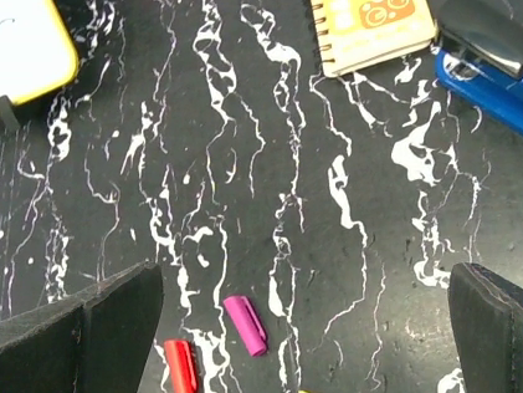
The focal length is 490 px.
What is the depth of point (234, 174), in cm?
36.1
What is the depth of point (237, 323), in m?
0.316
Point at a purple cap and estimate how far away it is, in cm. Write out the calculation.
Location: (240, 310)
Endpoints: (233, 296), (263, 352)
Span in the image = sqrt((263 - 233)**2 + (352 - 296)**2) = 64 px
Physical span ~ 4.1 cm
Depth = focal length * physical span / span in the image = 490 * 4.1 / 64 = 31.4 cm
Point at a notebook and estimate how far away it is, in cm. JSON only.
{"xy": [370, 9], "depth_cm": 35.1}
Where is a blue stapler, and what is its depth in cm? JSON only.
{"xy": [495, 62], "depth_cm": 26.4}
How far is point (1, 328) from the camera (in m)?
0.089
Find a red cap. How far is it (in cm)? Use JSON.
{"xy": [177, 348], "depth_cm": 32.5}
